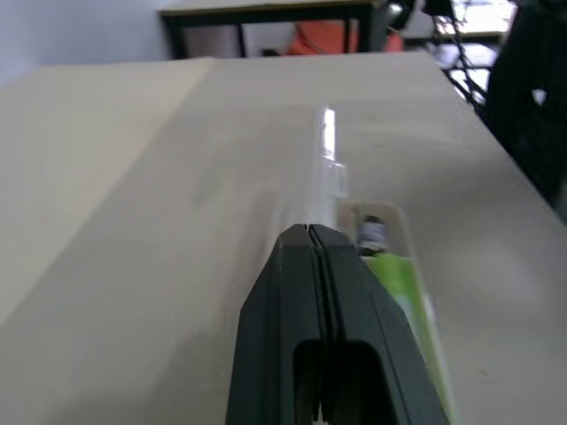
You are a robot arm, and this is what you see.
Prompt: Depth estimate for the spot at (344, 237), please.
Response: 8.3 centimetres from the camera.

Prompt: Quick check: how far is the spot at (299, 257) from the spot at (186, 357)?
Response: Estimated: 14.3 centimetres.

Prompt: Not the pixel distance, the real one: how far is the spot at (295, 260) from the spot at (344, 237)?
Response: Just about 1.6 centimetres.

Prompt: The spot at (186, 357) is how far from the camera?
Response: I'd estimate 18.7 centimetres.

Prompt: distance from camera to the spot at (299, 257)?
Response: That's 7.4 centimetres.

